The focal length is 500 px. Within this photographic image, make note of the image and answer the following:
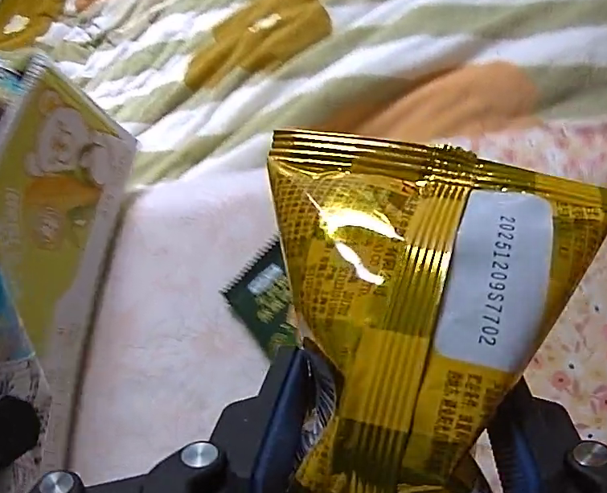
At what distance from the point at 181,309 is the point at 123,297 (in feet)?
0.188

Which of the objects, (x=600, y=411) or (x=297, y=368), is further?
(x=600, y=411)

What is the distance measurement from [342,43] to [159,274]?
1.446 feet

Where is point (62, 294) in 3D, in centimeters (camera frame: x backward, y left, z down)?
(-30.5, 16.4, 3.3)

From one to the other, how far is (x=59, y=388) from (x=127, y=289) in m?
0.086

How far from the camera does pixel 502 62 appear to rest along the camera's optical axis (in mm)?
503

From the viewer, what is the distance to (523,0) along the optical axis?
1.750ft

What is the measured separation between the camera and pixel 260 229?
306mm

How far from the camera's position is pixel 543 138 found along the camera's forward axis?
255 mm

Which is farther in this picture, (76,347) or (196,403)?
(76,347)

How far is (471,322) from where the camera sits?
83 mm

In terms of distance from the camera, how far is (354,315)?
0.296 feet

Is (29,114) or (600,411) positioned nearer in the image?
(600,411)

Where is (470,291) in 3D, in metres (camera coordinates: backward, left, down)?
(-0.084, -0.029, 0.008)

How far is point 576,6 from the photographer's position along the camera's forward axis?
19.49 inches

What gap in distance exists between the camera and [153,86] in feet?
2.575

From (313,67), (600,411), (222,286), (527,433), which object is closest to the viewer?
(527,433)

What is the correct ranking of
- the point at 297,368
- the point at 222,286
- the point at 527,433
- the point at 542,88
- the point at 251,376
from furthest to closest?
the point at 542,88 > the point at 222,286 > the point at 251,376 > the point at 297,368 > the point at 527,433

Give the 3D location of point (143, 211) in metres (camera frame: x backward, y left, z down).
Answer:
(-0.364, 0.123, -0.026)

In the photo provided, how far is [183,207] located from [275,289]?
0.382ft

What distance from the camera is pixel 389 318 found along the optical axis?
87 millimetres

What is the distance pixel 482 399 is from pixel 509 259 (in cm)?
2.6

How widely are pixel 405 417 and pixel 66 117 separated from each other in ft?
1.022
